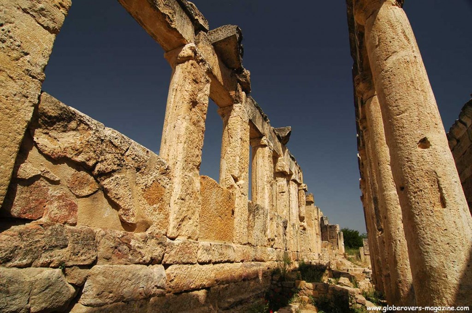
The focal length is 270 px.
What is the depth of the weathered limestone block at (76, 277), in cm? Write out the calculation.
Opposite edges: (63, 273), (88, 273)
Physical size ≈ 22.3 cm
Apparent size = 88 − 63 = 25 px
Depth = focal length × physical size ÷ apparent size = 270 × 22.3 ÷ 25 = 240.8 cm
